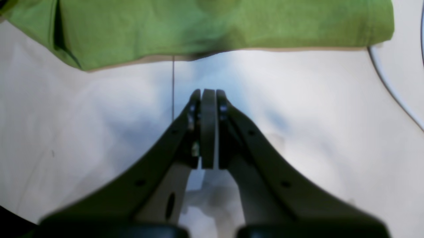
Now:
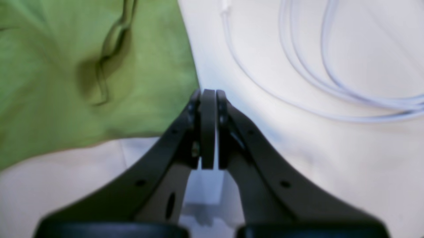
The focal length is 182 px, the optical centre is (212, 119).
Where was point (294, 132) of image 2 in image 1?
[396, 142]
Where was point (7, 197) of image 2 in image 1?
[17, 123]
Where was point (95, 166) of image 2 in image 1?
[131, 116]
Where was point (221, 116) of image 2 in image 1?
on the gripper
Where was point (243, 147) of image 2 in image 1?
on the gripper
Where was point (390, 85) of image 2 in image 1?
out of view
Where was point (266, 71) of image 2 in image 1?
[391, 56]
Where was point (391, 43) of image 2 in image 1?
out of view
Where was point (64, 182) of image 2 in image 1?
[90, 124]
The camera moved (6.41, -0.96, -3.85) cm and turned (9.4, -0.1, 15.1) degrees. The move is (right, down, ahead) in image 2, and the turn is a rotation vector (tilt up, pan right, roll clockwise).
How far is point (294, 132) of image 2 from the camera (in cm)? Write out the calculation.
In image 1: (396, 142)
Lens distortion: small
With the camera's turn undone = (396, 142) rotated by (-9.4, 0.1, -15.1) degrees = (402, 123)
Parallax in x = 402 - 294 = 108 px
Pixels from centre = 402 - 212 = 190 px
Depth = (focal length × move right - pixels from centre × move ahead) / parallax = (182 × 6.41 - 190 × (-3.85)) / 108 = (1166.62 - (-731.5)) / 108 = 1898.12 / 108 = 17.6 cm
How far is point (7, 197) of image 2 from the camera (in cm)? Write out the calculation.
In image 1: (17, 123)
Lens distortion: too large to triangulate
Depth by eye ≈ 24.1 cm
